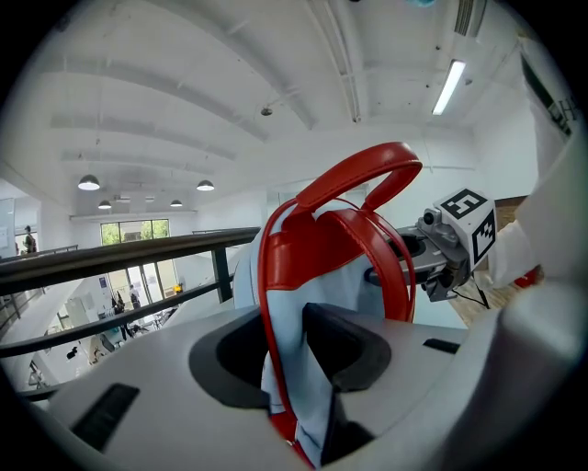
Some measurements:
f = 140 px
foreground pick, the point at (x=221, y=204) vs the point at (x=236, y=139): The point at (x=236, y=139).
nearer the camera, the point at (x=236, y=209) or the point at (x=188, y=218): The point at (x=236, y=209).
farther of the point at (x=272, y=139) and the point at (x=331, y=157): The point at (x=272, y=139).
line length the point at (x=236, y=139) to the point at (x=331, y=157): 3.15 m.
range to the point at (x=203, y=142): 3.63 m.
Euclidean the point at (x=203, y=142)–the point at (x=236, y=209): 2.90 m.
